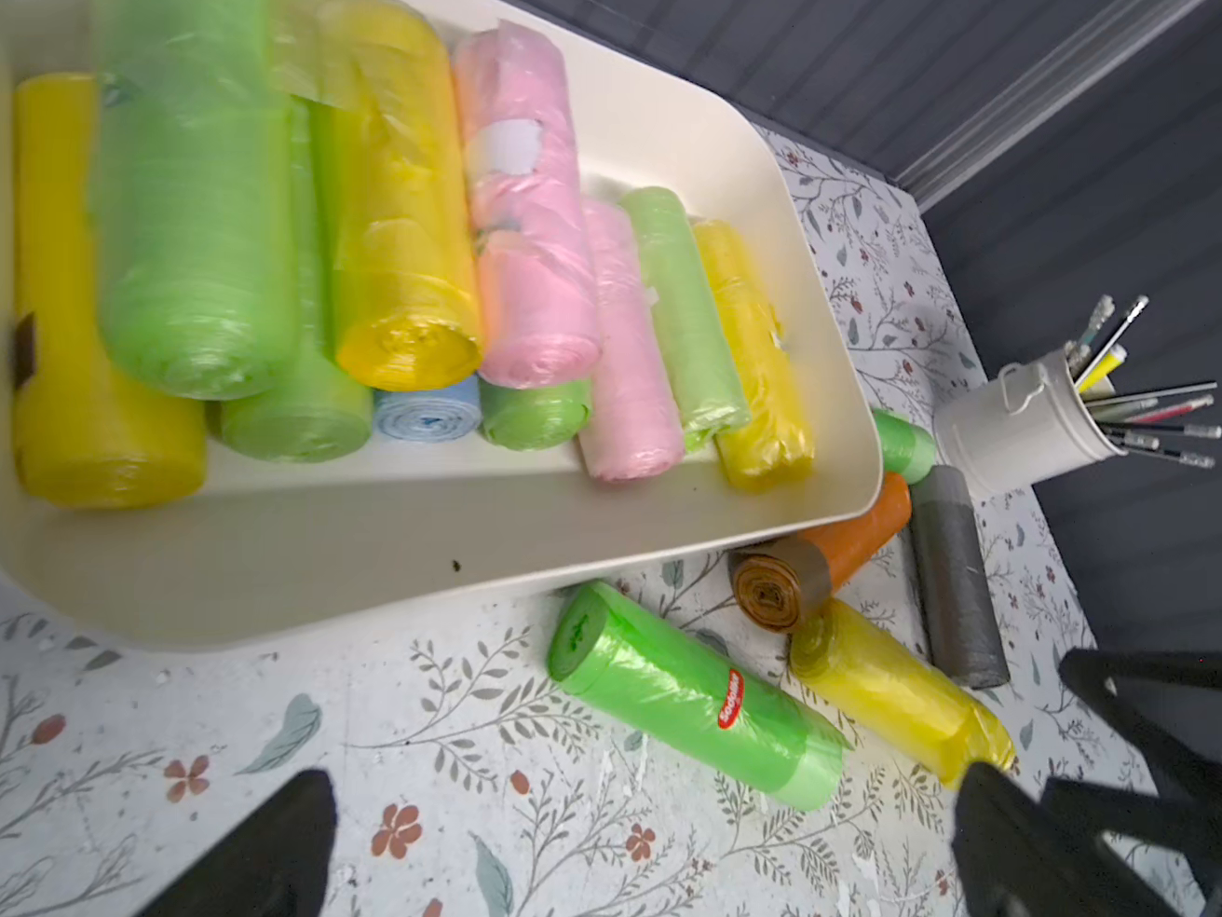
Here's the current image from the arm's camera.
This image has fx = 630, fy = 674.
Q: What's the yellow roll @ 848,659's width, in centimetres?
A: 4.4
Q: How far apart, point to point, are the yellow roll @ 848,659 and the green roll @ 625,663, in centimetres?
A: 14.3
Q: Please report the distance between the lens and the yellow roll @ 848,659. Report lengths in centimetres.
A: 33.1
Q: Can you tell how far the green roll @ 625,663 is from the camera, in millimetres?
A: 251
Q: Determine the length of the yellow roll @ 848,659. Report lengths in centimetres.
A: 13.3
